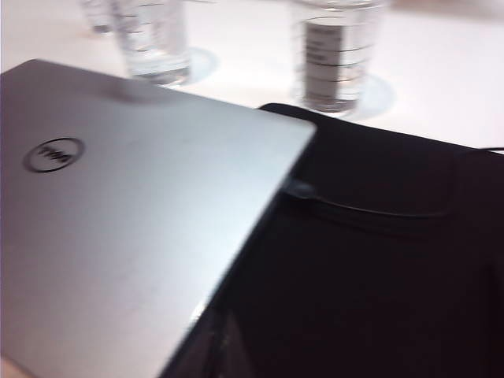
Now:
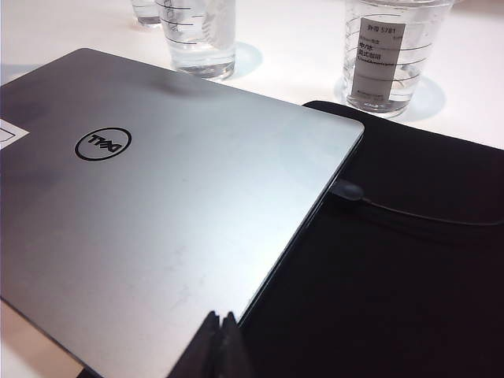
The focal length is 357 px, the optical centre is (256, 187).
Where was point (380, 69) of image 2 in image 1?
[327, 70]
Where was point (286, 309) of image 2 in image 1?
[241, 308]
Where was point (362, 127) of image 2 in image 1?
[315, 127]
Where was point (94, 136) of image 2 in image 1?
[44, 148]
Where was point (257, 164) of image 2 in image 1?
[211, 168]
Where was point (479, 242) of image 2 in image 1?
[424, 230]
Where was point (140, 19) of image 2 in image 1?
[94, 27]
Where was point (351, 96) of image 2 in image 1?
[304, 97]
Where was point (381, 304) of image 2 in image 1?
[332, 296]
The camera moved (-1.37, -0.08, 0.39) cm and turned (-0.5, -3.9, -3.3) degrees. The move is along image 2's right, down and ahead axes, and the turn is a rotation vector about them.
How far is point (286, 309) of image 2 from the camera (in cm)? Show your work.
Same point in image 1: (241, 308)
Lens distortion: small
Without the rotation = (241, 308) rotated by (0.5, 3.9, 3.3) degrees = (258, 304)
Shift in x = 258 − 286 = -28 px
Pixels from centre = 258 − 256 = 2 px
Depth = (focal length × move right − pixels from centre × move ahead) / shift = (357 × (-1.37) − 2 × 0.39) / (-28) = (-489.09 − 0.78) / (-28) = -489.87 / (-28) = 17.5 cm
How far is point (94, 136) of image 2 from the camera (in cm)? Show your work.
Same point in image 1: (44, 148)
Lens distortion: small
Without the rotation = (44, 148) rotated by (0.5, 3.9, 3.3) degrees = (78, 135)
Shift in x = 78 − 94 = -16 px
Pixels from centre = 78 − 256 = -178 px
Depth = (focal length × move right − pixels from centre × move ahead) / shift = (357 × (-1.37) − (-178) × 0.39) / (-16) = (-489.09 − (-69.42)) / (-16) = -419.67 / (-16) = 26.2 cm
